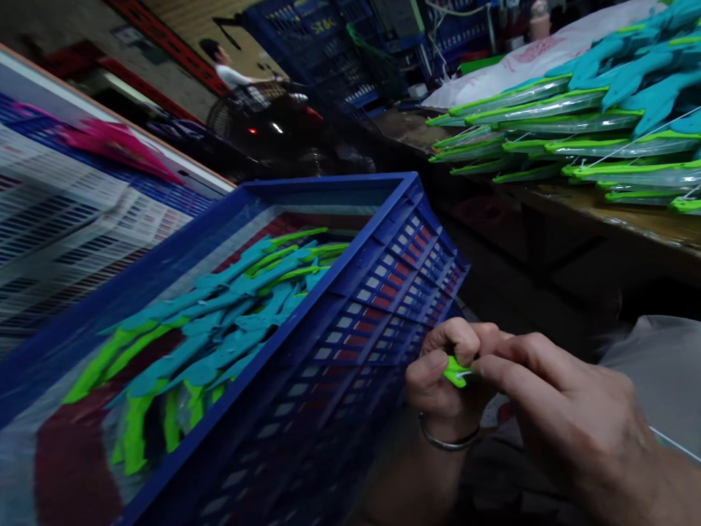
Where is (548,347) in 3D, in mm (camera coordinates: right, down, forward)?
(106, 66, 100)

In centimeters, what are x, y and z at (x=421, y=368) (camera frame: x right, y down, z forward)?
(4.6, 9.7, 15.5)

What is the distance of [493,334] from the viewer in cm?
14.9

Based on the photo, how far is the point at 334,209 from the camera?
0.721 metres

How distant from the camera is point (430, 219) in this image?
1.548 feet

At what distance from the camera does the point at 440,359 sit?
14.9 cm

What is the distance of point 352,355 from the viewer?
42.1 centimetres

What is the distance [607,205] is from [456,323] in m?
0.385

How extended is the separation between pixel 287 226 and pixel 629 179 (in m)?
0.925

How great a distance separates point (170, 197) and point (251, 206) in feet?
5.612

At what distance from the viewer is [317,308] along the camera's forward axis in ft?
1.227

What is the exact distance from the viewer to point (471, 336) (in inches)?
5.94

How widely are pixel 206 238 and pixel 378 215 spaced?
0.629 m

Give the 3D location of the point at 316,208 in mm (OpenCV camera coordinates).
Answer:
(-81, -202, 764)

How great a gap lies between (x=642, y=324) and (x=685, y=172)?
0.279 metres

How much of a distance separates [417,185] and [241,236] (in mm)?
632

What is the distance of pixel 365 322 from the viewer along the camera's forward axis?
427 mm

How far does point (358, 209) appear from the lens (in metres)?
0.632

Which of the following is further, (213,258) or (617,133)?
(213,258)
